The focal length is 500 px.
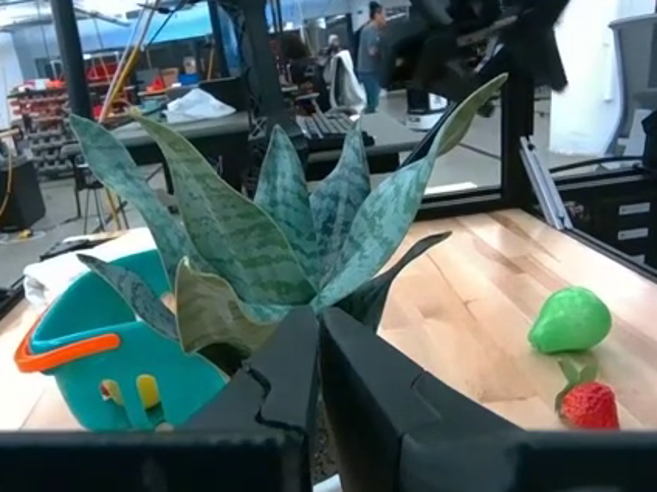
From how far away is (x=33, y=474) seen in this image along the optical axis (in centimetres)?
3.3

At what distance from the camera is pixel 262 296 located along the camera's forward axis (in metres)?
0.171

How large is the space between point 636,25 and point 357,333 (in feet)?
7.039

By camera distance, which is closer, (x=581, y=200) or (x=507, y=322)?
(x=507, y=322)

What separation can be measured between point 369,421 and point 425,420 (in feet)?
0.036

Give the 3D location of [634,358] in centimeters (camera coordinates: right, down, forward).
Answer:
(24.7, 9.1, 43.8)

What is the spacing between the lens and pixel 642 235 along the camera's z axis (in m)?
0.864

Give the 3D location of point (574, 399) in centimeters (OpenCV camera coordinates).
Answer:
(17.1, 10.8, 37.3)

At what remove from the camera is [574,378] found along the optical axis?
421mm

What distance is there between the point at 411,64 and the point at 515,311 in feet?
0.892

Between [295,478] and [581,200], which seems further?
[581,200]

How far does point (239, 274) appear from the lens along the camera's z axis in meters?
0.169

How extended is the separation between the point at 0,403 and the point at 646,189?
0.925 metres

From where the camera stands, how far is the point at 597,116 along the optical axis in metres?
3.567

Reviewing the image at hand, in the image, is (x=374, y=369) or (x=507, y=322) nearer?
(x=374, y=369)

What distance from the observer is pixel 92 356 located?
13.53 inches

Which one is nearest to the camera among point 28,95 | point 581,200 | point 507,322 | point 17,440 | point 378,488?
point 17,440

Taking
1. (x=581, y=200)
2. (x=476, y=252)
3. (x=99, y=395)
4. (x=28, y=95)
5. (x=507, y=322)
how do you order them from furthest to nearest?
(x=28, y=95) → (x=581, y=200) → (x=476, y=252) → (x=507, y=322) → (x=99, y=395)

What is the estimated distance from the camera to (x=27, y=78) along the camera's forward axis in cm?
425.4

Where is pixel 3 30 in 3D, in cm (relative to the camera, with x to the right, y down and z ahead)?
(-286.8, -191.5, 408.1)

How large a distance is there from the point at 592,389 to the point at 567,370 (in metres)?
0.062

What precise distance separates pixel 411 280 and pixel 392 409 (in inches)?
22.46

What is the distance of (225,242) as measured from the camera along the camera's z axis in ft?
0.547
